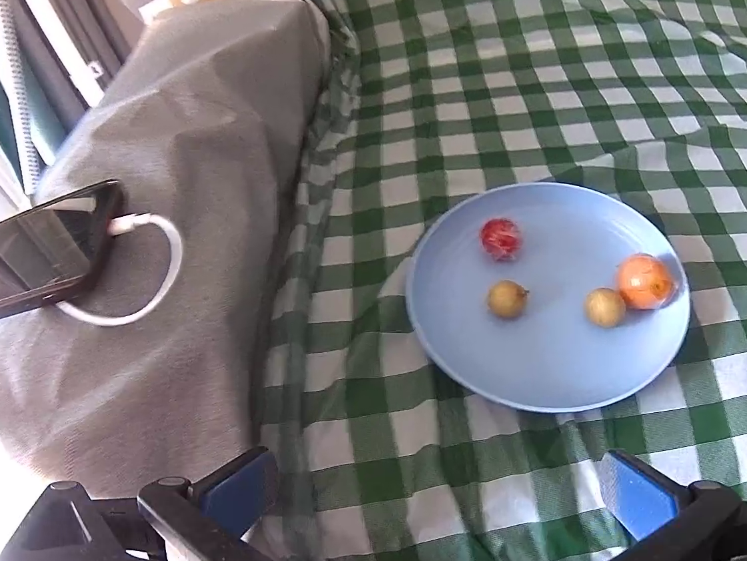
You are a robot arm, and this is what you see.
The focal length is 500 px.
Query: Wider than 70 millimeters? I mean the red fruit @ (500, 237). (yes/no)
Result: no
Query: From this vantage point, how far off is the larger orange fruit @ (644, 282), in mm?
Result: 319 millimeters.
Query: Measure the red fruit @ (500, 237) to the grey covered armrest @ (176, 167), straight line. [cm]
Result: Straight line: 23.5 centimeters.
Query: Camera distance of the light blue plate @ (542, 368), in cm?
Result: Roughly 32.4 centimeters.
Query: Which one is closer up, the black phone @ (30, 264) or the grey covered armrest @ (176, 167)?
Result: That's the black phone.
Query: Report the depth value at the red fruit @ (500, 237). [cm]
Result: I'd say 36.1 centimeters.
